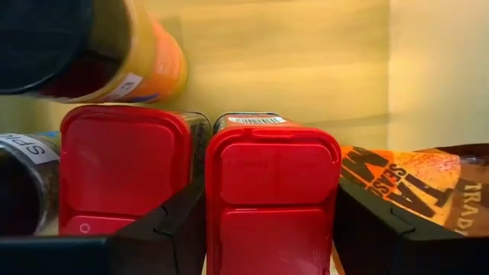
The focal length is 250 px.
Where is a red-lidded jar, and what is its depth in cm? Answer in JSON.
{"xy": [273, 200], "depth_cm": 7.9}
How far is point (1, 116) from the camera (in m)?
0.143
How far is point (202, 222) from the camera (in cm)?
8.2
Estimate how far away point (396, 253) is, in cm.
6.0
